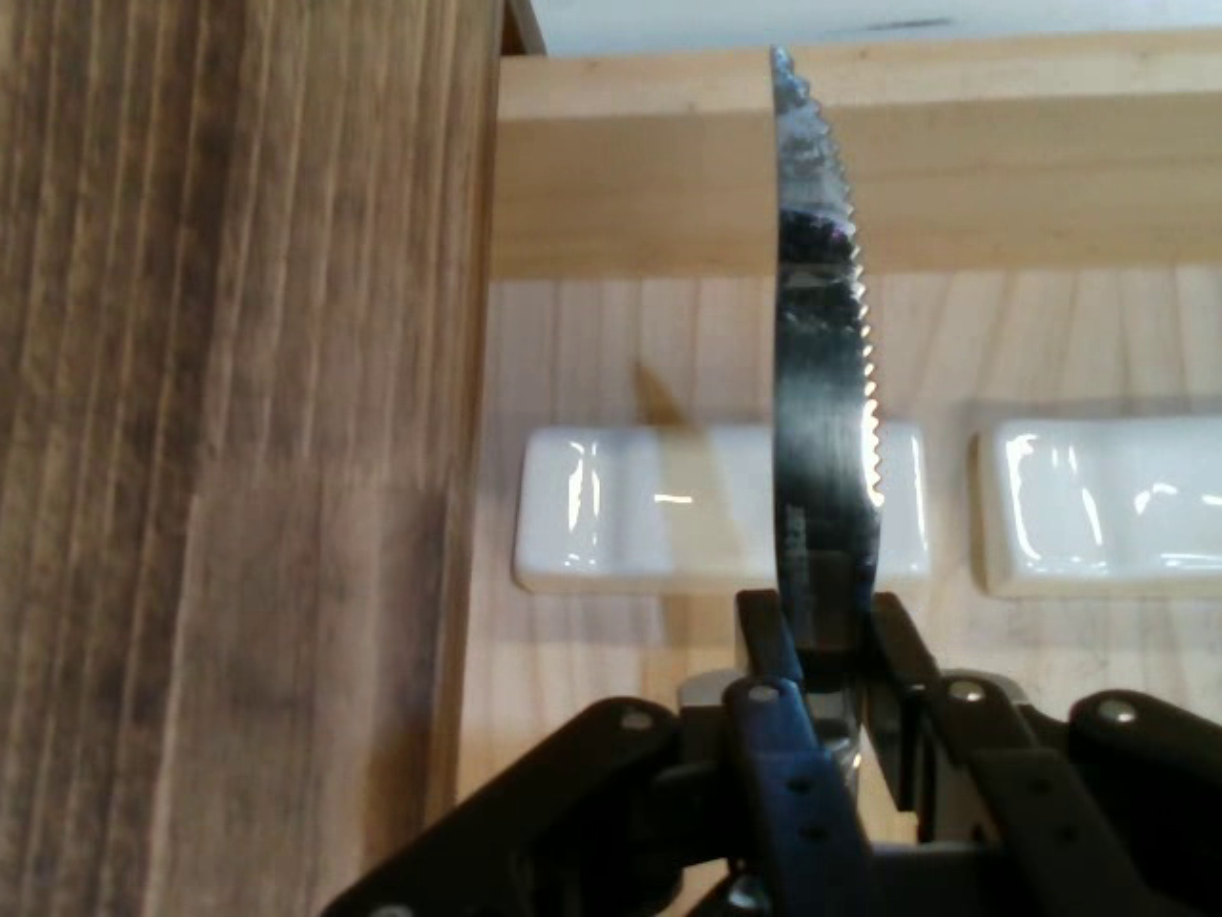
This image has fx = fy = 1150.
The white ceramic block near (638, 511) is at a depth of 295 mm.
